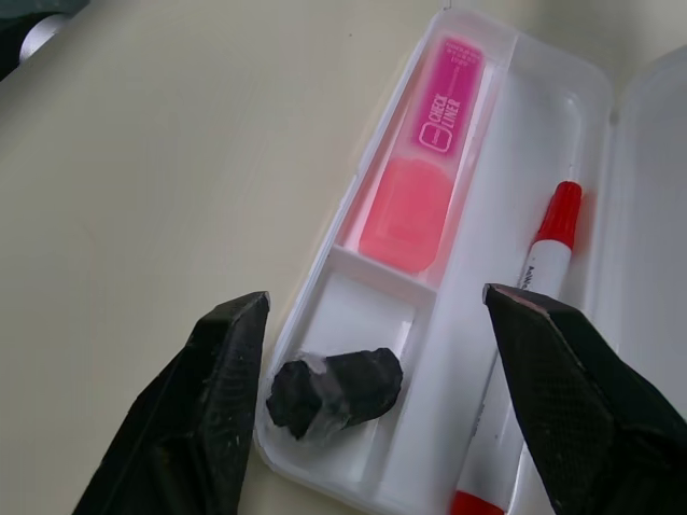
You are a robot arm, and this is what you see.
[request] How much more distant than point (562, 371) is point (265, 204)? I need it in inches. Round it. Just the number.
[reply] 3
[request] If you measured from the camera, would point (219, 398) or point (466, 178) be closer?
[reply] point (219, 398)
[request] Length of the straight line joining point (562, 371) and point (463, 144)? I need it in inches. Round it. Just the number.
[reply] 5
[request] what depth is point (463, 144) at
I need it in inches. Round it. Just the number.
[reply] 7
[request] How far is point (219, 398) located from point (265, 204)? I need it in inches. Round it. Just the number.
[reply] 4
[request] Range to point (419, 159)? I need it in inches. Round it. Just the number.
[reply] 7
